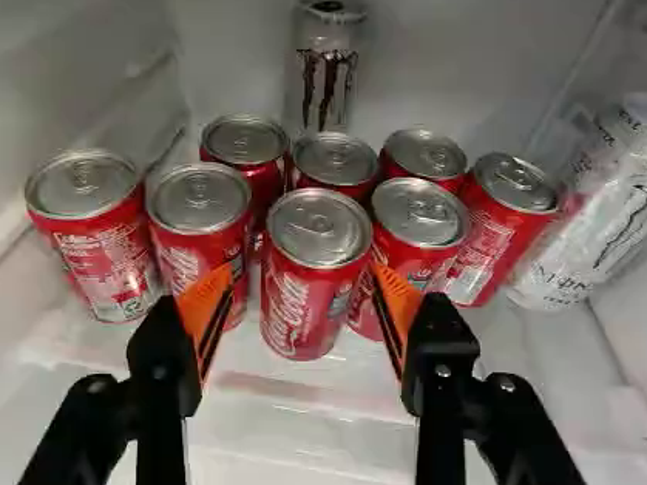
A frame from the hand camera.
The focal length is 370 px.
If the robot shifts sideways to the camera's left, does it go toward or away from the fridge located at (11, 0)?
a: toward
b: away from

a: toward

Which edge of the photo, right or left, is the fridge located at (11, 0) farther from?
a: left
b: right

b: right

